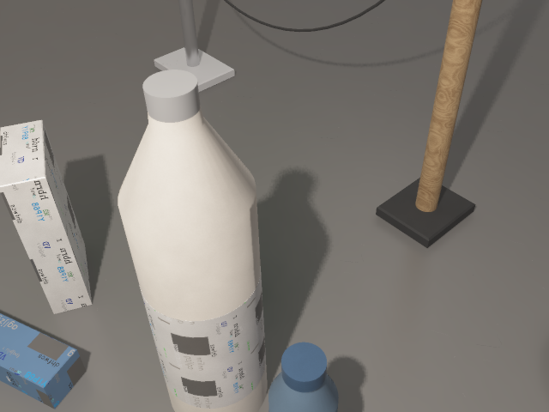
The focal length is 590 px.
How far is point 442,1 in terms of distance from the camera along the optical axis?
1.134 meters

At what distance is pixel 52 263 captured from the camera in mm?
555

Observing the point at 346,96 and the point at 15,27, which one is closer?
the point at 346,96

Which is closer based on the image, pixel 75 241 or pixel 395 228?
pixel 75 241

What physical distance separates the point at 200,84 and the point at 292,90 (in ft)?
0.464

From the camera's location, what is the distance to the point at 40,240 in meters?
0.534

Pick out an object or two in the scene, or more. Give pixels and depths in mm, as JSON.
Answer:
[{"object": "box", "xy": [44, 215], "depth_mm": 518}]

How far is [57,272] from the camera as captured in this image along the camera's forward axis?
56.5 centimetres

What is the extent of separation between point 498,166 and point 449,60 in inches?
10.04

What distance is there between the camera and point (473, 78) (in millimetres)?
921

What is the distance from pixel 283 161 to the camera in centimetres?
77.6

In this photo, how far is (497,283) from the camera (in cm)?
61.6

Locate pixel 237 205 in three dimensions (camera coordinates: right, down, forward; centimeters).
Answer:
(-2.3, 0.0, 35.7)

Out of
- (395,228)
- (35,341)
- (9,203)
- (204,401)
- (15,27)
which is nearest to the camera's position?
(204,401)

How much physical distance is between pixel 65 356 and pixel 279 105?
0.493 m

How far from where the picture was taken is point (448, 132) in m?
0.604

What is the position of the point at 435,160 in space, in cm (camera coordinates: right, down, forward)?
(17.0, -4.9, 62.8)

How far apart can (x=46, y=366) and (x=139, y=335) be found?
3.68 inches
